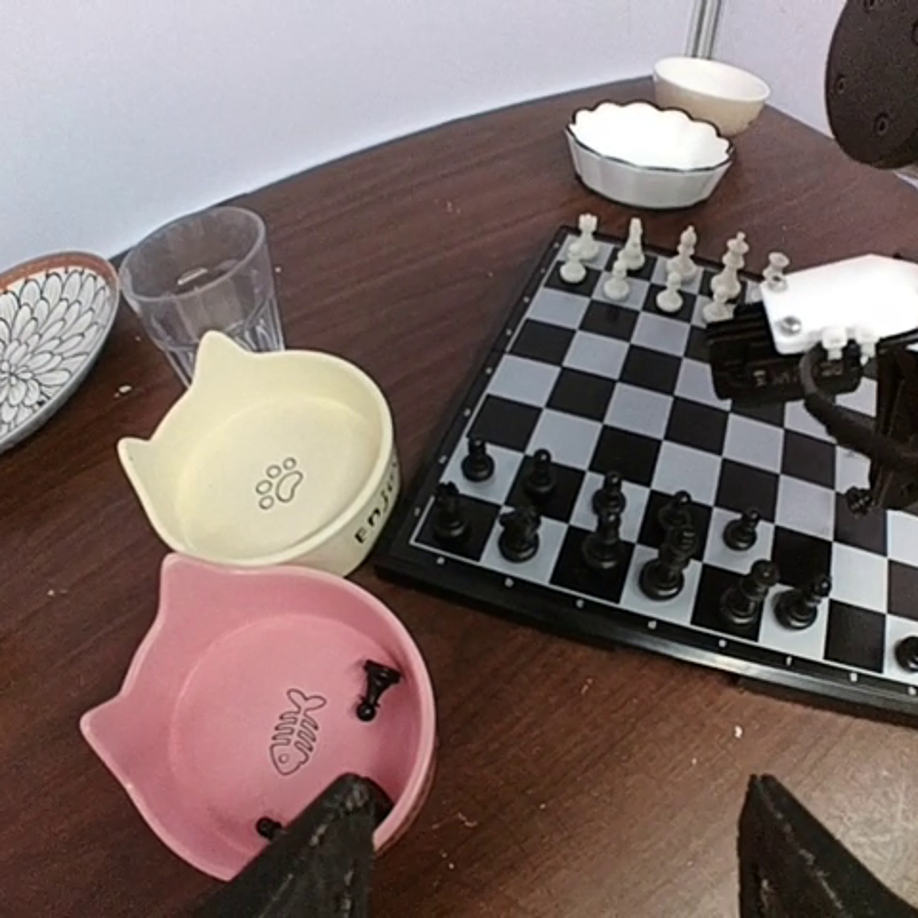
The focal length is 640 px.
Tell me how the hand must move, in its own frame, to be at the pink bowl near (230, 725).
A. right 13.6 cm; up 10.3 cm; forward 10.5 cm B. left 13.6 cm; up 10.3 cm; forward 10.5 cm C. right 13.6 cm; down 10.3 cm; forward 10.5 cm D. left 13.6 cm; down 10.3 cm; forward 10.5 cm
D
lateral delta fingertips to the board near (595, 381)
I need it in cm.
Right 2.0 cm
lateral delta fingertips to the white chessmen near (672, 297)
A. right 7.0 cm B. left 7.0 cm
A
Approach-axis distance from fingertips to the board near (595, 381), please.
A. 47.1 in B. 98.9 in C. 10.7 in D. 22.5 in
C
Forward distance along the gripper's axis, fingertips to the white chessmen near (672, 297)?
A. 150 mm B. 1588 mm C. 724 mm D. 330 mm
D
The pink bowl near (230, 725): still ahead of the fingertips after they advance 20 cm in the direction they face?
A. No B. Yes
A
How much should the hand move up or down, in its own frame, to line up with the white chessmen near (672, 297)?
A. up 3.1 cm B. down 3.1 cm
A
